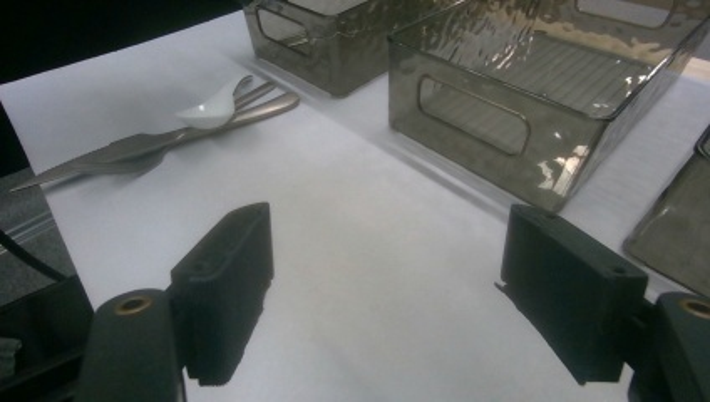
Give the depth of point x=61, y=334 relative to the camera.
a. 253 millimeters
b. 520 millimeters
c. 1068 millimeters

a.

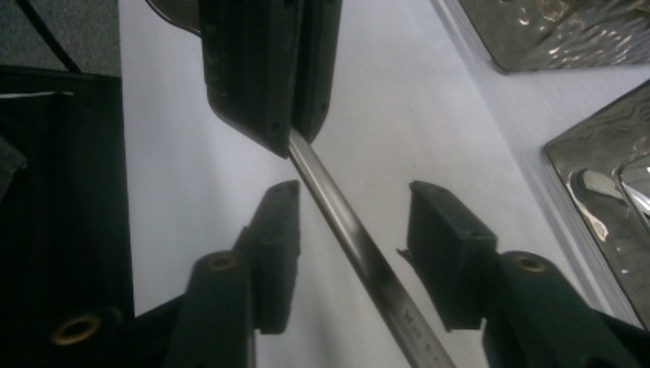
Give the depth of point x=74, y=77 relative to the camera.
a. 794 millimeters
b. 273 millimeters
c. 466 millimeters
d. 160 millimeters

b.

